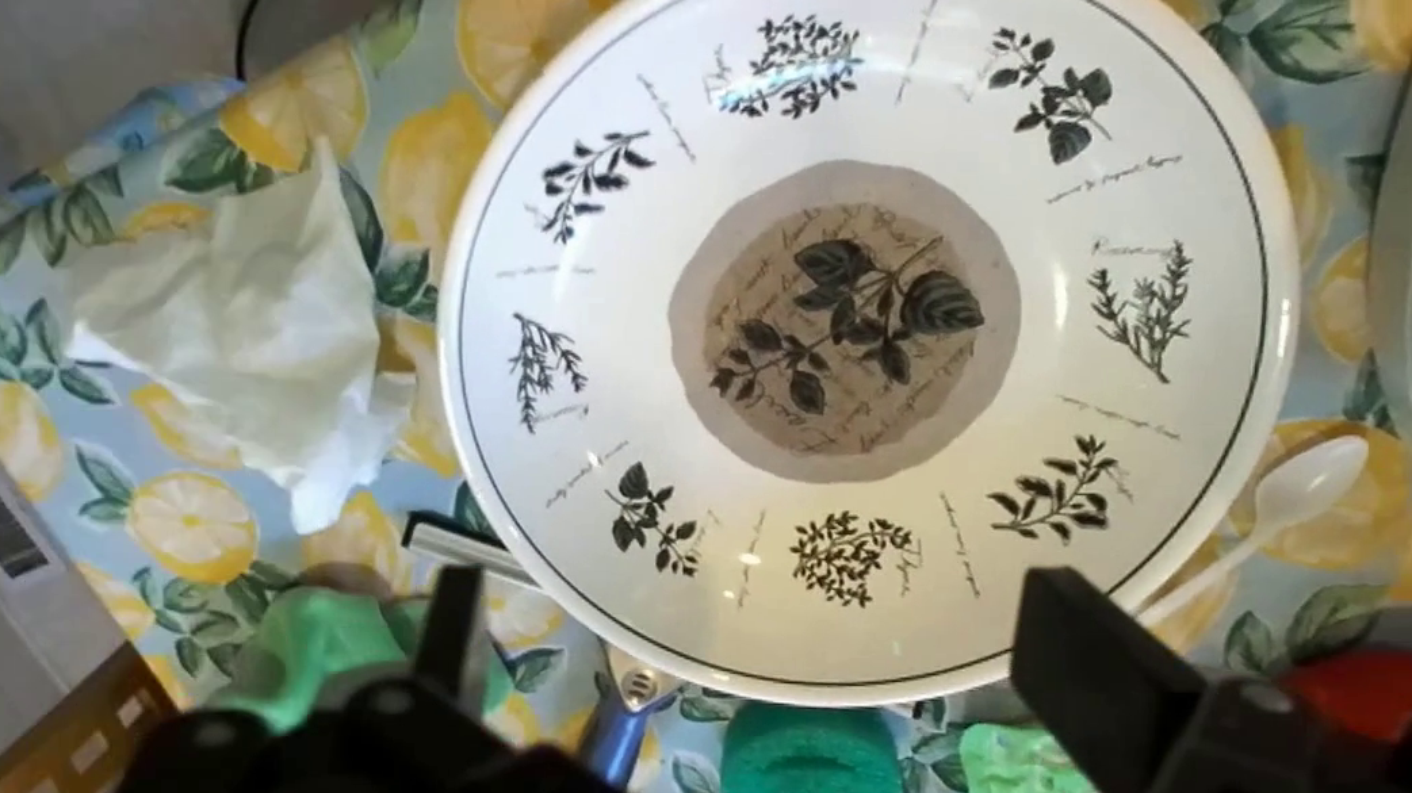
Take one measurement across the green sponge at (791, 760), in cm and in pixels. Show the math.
Actual size: about 9.4 cm
Opposite edges: (720, 759), (899, 763)
Apparent size = sqrt((899 - 720)^2 + (763 - 759)^2) = 179 px
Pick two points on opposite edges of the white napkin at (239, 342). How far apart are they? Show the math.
Actual size: about 16.2 cm
Opposite edges: (188, 225), (322, 530)
Apparent size = sqrt((322 - 188)^2 + (530 - 225)^2) = 333 px
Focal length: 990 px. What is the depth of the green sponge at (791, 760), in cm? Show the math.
Depth = focal length * actual size / apparent size = 990 * 9.4 / 179 = 52.0 cm
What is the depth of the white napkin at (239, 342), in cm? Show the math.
Depth = focal length * actual size / apparent size = 990 * 16.2 / 333 = 48.2 cm
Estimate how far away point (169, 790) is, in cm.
9.8
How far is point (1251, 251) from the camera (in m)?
0.355
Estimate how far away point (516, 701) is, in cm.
59.9
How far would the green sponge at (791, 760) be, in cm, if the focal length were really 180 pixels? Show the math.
Depth = focal length * actual size / apparent size = 180 * 9.4 / 179 = 9.5 cm
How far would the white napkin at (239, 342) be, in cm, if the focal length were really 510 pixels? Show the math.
Depth = focal length * actual size / apparent size = 510 * 16.2 / 333 = 24.8 cm
